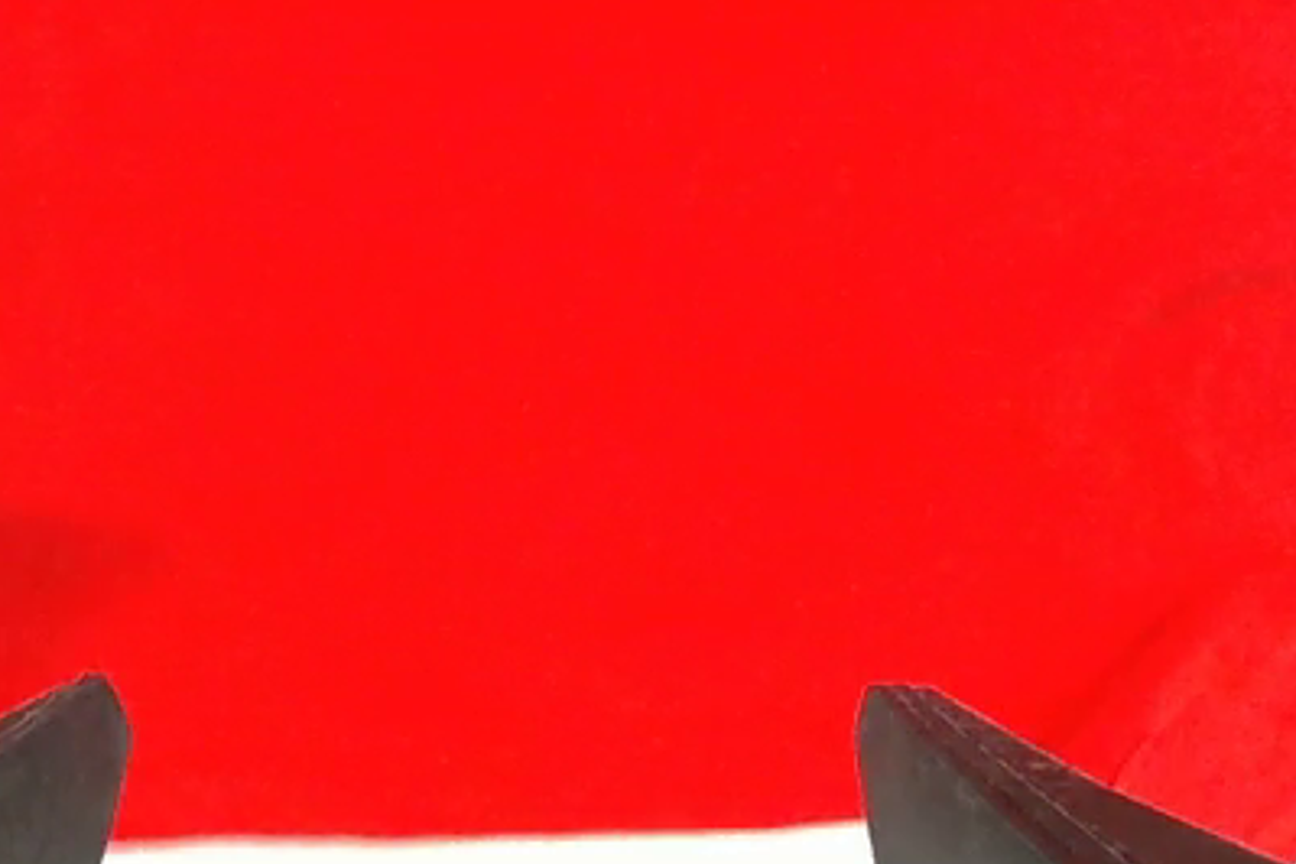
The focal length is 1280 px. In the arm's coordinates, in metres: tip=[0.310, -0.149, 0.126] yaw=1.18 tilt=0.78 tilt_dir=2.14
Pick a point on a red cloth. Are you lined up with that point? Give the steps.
Red cloth: at (511, 280)
Going straight down, the gripper lands at: (233, 528)
Error right in the picture ≈ 0.058 m
Error up in the picture ≈ 0.045 m
Picture right, in the arm's axes = (cos(yaw), sin(yaw)) = (cos(1.18), sin(1.18)) = (0.381, 0.925)
Picture up, in the arm's axes = (-sin(yaw), cos(yaw)) = (-0.925, 0.381)
Move = error right · picture right + error up · picture up = 0.058 · (0.381, 0.925) + 0.045 · (-0.925, 0.381) = (-0.020, 0.071) m
Goal = tip + move = (0.310, -0.149) + (-0.020, 0.071) = (0.290, -0.078) m
Length of the move = √((-0.020)² + 0.071²) = 0.074 m
Lined up (within 0.02 m)? 0.074 ≥ 0.02, so no
